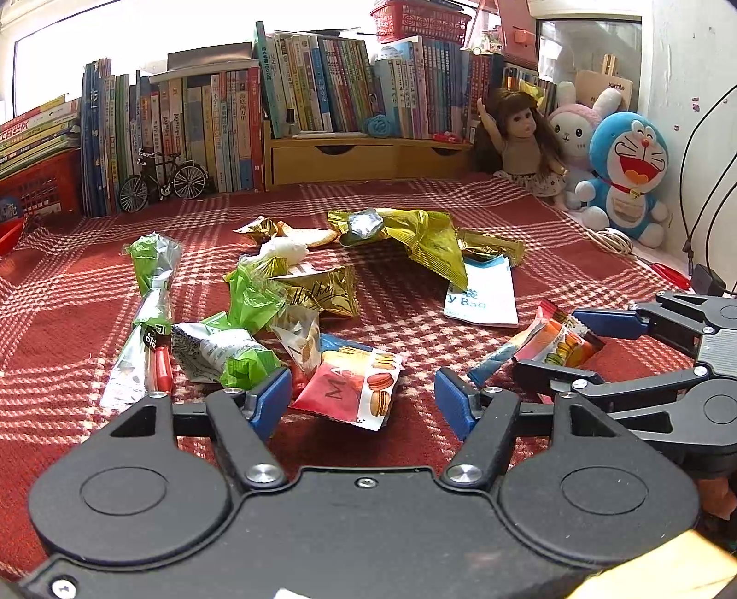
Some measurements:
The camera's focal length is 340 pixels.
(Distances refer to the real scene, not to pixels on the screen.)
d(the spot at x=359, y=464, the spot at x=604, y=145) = 24.2 inches.
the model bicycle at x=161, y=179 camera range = 20.5 inches.
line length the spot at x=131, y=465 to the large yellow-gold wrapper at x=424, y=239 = 10.9 inches.
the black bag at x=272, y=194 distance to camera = Can't see any black bag.
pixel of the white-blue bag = x=488, y=295
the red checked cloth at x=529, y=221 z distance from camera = 19.6 inches.
